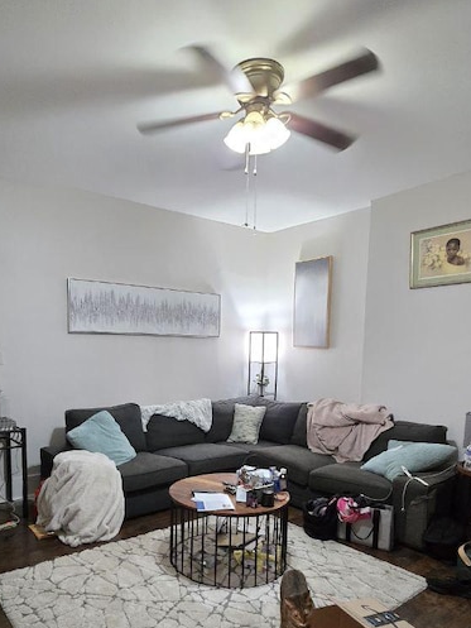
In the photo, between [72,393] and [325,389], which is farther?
[325,389]

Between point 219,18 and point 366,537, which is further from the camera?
point 366,537

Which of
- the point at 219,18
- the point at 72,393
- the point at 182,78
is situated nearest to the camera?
the point at 219,18

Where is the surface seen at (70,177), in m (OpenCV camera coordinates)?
(-1.37, -1.07, 3.69)

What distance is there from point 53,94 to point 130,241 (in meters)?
1.92

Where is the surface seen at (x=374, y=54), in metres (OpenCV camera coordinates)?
(0.59, -1.10, 2.21)

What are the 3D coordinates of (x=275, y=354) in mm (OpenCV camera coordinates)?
(457, 532, 5267)

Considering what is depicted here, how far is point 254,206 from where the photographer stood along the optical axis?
450 cm

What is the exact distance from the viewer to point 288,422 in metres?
4.42

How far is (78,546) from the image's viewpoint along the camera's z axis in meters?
2.63

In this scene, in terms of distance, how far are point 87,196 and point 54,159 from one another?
2.47ft

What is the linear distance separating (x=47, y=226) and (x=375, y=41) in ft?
9.14

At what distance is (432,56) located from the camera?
2.29 metres

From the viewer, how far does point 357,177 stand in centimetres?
380

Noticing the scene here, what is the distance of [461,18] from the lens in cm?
206

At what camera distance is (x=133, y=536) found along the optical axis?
2.86 meters

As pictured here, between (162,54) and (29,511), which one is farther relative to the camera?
(29,511)

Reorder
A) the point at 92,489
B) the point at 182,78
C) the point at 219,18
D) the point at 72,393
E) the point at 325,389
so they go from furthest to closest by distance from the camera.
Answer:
the point at 325,389 > the point at 72,393 > the point at 92,489 > the point at 182,78 > the point at 219,18

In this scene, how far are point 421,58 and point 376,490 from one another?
2.54 meters

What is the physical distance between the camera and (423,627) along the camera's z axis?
2063mm

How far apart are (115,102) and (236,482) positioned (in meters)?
2.40

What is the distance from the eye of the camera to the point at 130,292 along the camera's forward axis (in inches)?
168

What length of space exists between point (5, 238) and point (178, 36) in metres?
2.28
